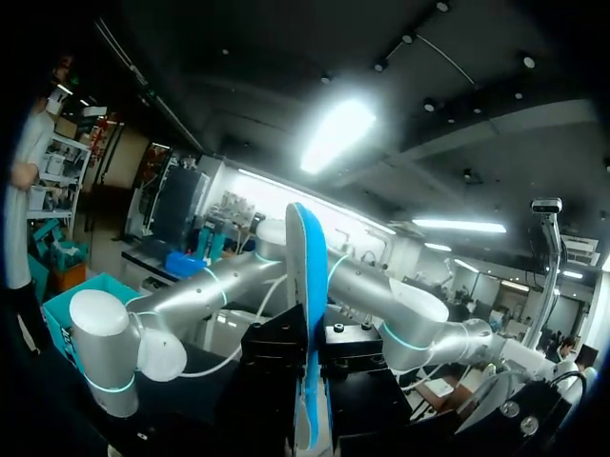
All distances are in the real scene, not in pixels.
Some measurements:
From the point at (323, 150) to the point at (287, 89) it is 1.1 meters.
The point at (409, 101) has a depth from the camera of 1.8 meters.
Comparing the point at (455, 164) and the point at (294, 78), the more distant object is the point at (455, 164).
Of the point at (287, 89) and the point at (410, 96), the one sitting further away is the point at (287, 89).
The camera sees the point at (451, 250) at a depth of 5.7 meters.
